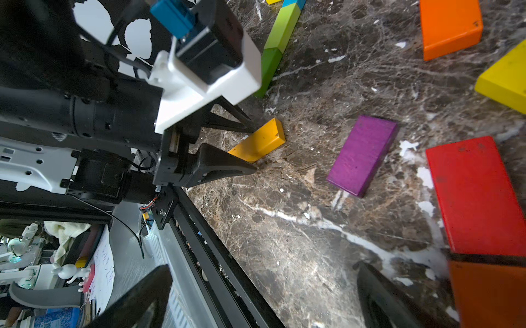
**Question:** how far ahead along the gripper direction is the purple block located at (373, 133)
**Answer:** Around 78 millimetres to go.

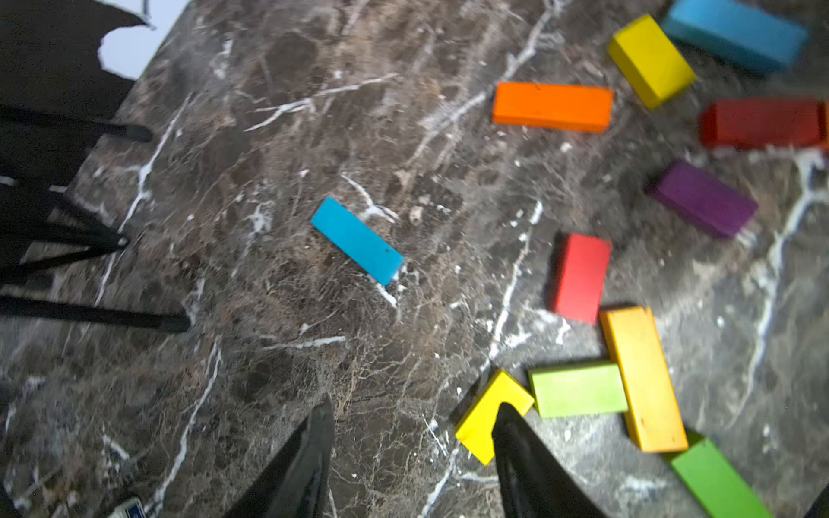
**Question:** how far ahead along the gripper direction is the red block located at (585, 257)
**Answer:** Around 132 millimetres to go.

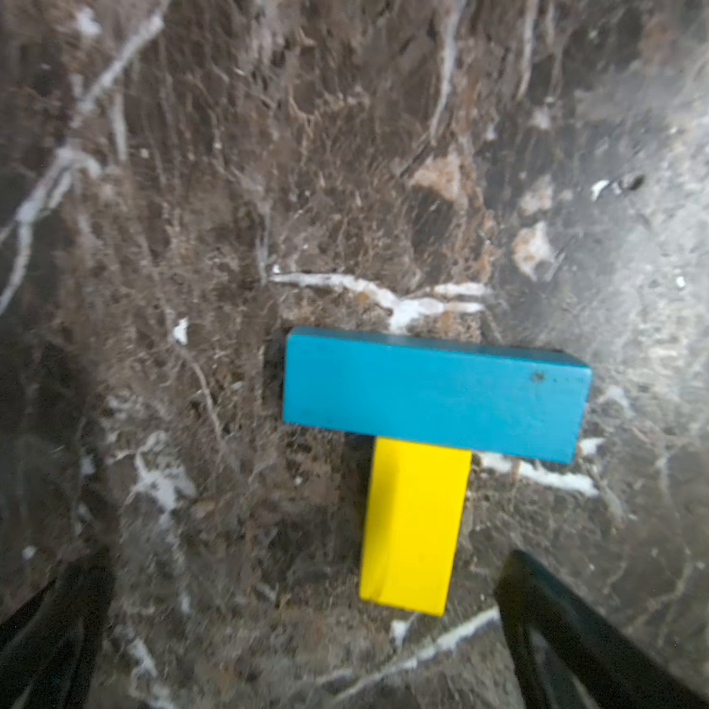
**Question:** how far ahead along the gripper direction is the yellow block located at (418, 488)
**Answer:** Around 36 millimetres to go.

